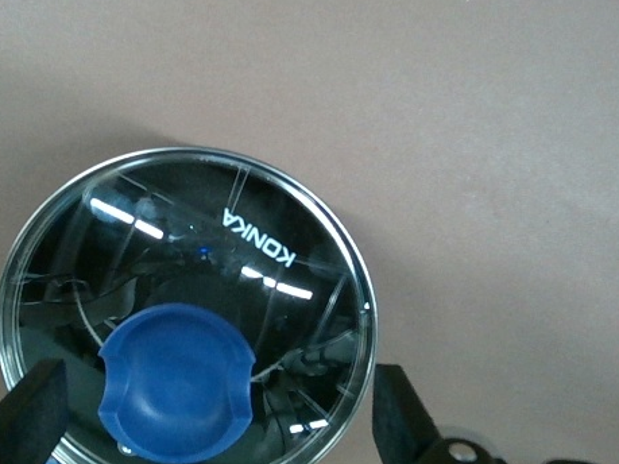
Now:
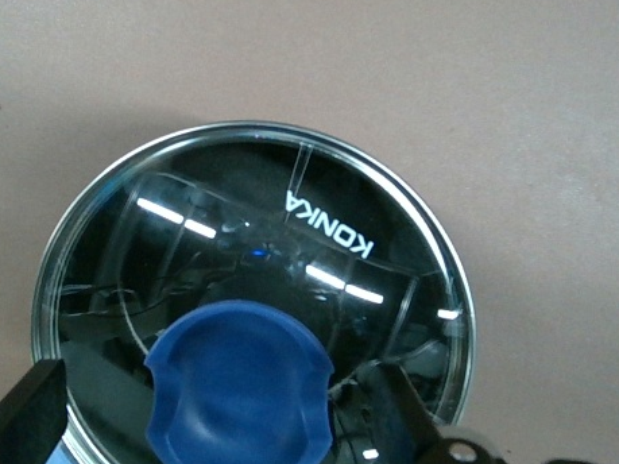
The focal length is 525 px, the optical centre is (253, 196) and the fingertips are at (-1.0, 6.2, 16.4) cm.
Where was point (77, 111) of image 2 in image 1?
[37, 116]
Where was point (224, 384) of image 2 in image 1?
[166, 372]
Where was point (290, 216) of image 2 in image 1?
[226, 230]
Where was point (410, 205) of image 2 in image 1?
[330, 225]
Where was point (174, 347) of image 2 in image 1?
[124, 341]
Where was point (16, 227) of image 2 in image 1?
out of view
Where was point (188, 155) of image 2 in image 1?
[140, 173]
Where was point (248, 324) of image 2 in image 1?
[187, 323]
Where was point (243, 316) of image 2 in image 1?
[183, 317]
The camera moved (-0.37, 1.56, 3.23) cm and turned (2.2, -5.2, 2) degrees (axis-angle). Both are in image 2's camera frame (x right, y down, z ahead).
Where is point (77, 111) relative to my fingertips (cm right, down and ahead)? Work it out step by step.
Match in image 1: (37, 116)
Lens distortion: small
Corrected for the turn = (37, 116) rotated by (-2.2, 5.2, -2) degrees = (90, 145)
Parallax in y = 145 − 111 = 34 px
Pixels from centre = 145 − 196 = -51 px
Depth = (focal length × move down − pixels from centre × move ahead) ÷ parallax = (525 × 1.56 − (-51) × 3.23) ÷ 34 = (819 − (-164.73)) ÷ 34 = 983.73 ÷ 34 = 28.9 cm
Right of the camera = (x − centre x) × depth ÷ focal length = (77 − 253) × 28.9 ÷ 525 = -9.7 cm
Down from the camera = (y − centre y) × depth ÷ focal length = (111 − 196) × 28.9 ÷ 525 = -4.7 cm
From the fingertips = (right, down, depth) − fingertips = (-9.7, -4.7, 28.9) − (-1.0, 6.2, 16.4) = (-8.7, -10.9, 12.5) cm
Between the fingers? no
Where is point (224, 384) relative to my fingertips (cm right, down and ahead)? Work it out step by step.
Match in image 1: (166, 372)
Lens distortion: small
Corrected for the turn = (166, 372) rotated by (-2.2, 5.2, -2) degrees = (220, 395)
Parallax in y = 395 − 384 = 11 px
Pixels from centre = 395 − 196 = 199 px
Depth = (focal length × move down − pixels from centre × move ahead) ÷ parallax = (525 × 1.56 − 199 × 3.23) ÷ 11 = (819 − 642.77) ÷ 11 = 176.23 ÷ 11 = 16.0 cm
Right of the camera = (x − centre x) × depth ÷ focal length = (224 − 253) × 16.0 ÷ 525 = -0.9 cm
Down from the camera = (y − centre y) × depth ÷ focal length = (384 − 196) × 16.0 ÷ 525 = 5.7 cm
From the fingertips = (right, down, depth) − fingertips = (-0.9, 5.7, 16.0) − (-1.0, 6.2, 16.4) = (0.1, -0.5, -0.4) cm
Between the fingers? yes
